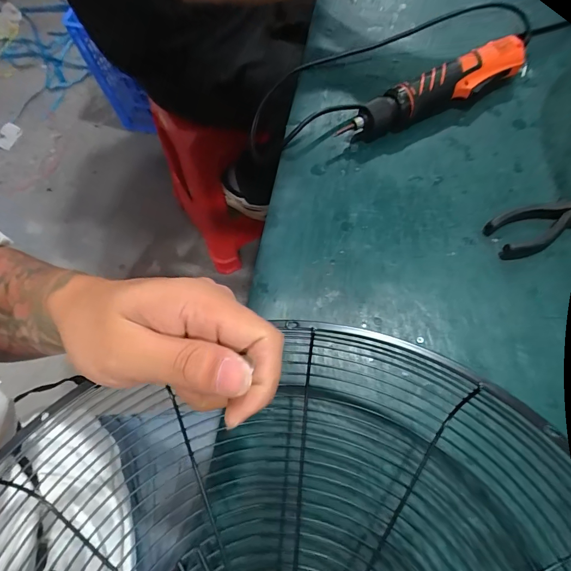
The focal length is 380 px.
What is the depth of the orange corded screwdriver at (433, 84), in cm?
47.0
